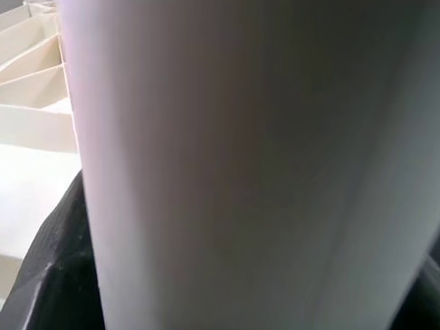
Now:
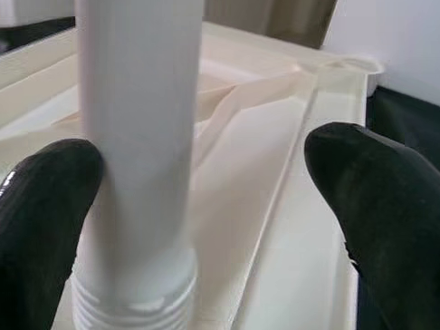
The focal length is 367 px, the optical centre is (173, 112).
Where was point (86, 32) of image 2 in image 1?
moved
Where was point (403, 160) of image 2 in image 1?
on the gripper
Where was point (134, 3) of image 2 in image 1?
out of view
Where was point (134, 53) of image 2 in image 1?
out of view
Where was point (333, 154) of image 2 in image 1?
on the gripper
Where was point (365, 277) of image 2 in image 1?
on the gripper
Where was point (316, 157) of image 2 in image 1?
on the gripper
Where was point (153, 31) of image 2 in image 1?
out of view
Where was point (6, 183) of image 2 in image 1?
on the gripper
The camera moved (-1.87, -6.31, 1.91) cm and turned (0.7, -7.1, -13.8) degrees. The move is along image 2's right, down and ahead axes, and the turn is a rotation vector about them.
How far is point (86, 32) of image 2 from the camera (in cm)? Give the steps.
In image 1: it moved, so can't triangulate
Estimated depth ≈ 8.9 cm
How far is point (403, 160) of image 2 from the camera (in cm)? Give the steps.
In image 1: it moves with the camera, so can't triangulate
Estimated depth ≈ 7.3 cm
